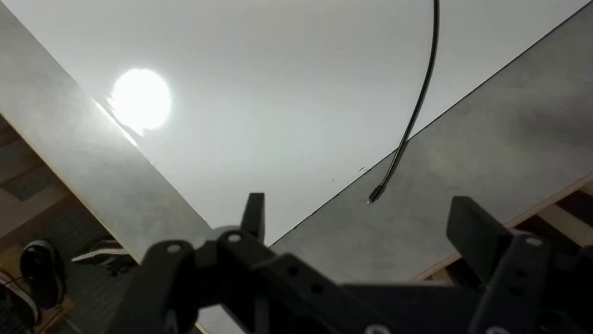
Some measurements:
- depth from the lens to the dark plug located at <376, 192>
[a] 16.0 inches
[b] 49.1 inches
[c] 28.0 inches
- a
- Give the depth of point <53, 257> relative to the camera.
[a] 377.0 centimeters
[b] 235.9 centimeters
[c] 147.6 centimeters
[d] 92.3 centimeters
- c
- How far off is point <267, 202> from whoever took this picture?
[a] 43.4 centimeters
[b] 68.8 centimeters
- a
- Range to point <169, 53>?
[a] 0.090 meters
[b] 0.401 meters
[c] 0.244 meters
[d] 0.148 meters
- b
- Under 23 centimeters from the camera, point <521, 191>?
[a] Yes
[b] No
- b
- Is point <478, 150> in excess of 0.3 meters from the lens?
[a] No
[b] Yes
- b
